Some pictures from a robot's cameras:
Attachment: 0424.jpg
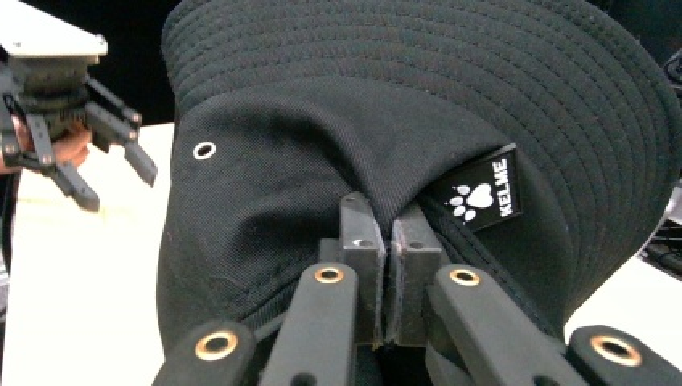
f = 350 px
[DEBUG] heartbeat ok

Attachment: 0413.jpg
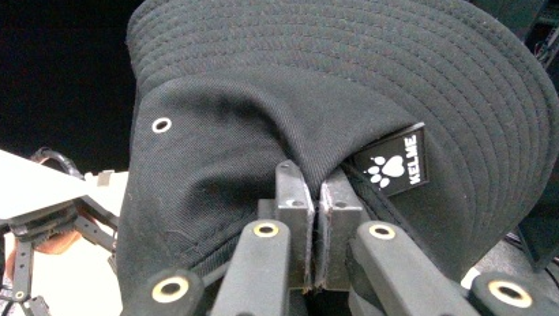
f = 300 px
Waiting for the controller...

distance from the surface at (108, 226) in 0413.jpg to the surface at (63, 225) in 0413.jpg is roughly 4 cm
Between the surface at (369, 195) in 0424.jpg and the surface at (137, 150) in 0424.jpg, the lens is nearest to the surface at (369, 195) in 0424.jpg.
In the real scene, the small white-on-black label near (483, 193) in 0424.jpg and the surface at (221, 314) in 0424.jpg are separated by 7 cm, point to point.
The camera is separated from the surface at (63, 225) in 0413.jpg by 28 cm.
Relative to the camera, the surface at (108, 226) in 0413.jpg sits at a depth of 30 cm.
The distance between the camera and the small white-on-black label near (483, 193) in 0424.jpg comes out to 10 cm.
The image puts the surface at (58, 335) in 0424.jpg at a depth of 27 cm.
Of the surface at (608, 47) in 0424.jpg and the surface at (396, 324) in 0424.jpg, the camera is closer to the surface at (396, 324) in 0424.jpg.
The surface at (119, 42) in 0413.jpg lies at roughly 85 cm from the camera.
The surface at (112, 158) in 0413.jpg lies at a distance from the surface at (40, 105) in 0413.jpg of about 26 cm.
